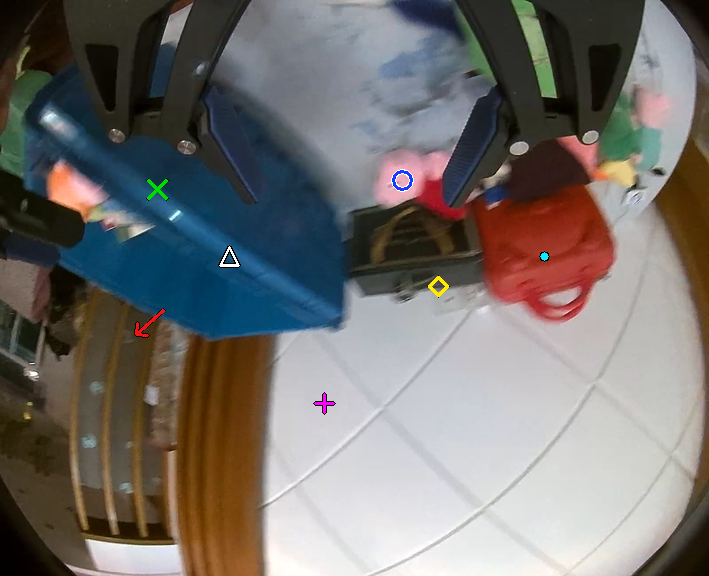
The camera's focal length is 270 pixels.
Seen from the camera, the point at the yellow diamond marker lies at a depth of 22.2 in.
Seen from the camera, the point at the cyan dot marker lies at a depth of 15.6 in.
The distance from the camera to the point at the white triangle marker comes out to 11.1 in.
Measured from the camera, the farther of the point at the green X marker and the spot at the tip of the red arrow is the spot at the tip of the red arrow.
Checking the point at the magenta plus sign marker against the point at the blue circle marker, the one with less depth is the point at the blue circle marker.
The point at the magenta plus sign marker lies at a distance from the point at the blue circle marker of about 26.6 in.
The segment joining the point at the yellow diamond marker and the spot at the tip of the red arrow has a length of 61.8 in.
